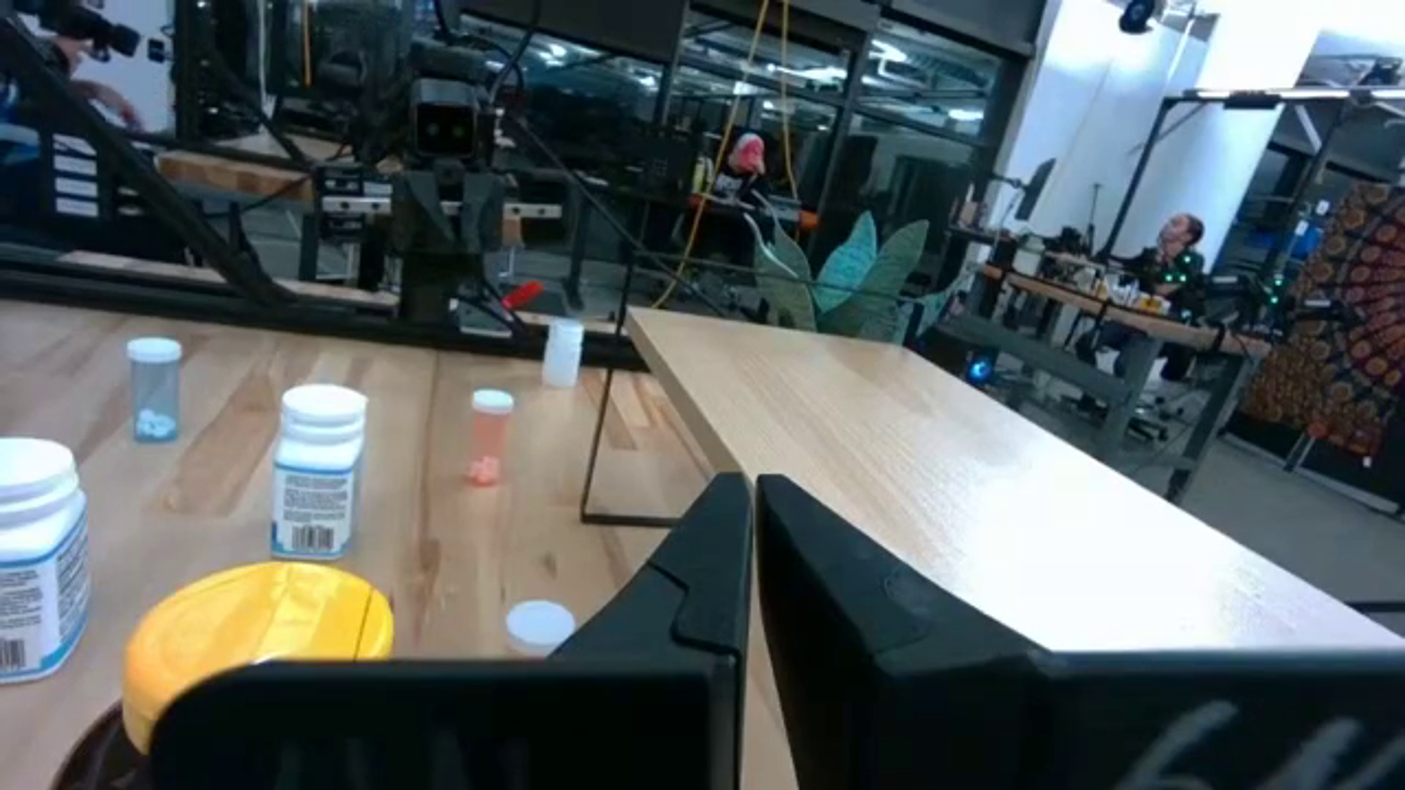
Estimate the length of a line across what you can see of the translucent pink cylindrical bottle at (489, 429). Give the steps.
True size ≈ 6.7 cm
Opposite edges: (485, 486), (493, 392)
Size in pixels = √((493 − 485)² + (486 − 392)²) = 94 px
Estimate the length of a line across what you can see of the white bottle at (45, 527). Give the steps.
True size ≈ 8.9 cm
Opposite edges: (45, 442), (45, 674)
Size in pixels = 674 − 442 = 232 px
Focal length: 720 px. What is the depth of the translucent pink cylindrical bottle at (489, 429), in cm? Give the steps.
Depth = focal length × true size / size in pixels = 720 × 6.7 / 94 = 51.3 cm
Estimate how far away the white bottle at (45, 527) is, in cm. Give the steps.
Depth = focal length × true size / size in pixels = 720 × 8.9 / 232 = 27.6 cm
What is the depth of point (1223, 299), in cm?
321.0
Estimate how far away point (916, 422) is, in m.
0.333
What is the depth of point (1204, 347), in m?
3.101
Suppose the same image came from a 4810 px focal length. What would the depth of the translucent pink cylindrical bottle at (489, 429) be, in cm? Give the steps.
Depth = focal length × true size / size in pixels = 4810 × 6.7 / 94 = 342.8 cm
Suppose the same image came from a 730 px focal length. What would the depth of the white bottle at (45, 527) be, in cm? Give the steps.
Depth = focal length × true size / size in pixels = 730 × 8.9 / 232 = 28.0 cm
